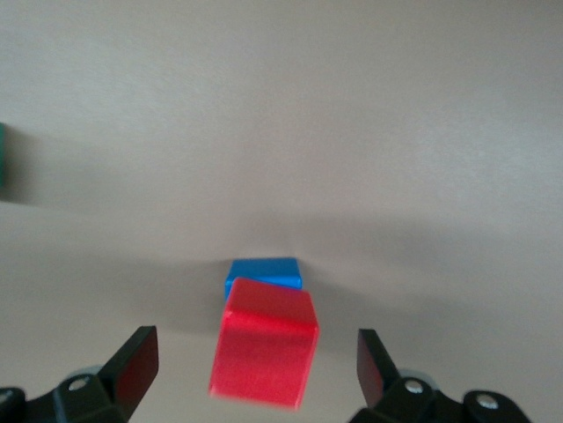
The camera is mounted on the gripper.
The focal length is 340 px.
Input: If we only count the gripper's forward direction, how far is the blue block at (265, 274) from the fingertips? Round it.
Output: Approx. 0.07 m.
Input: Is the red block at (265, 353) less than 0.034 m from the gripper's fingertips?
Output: yes
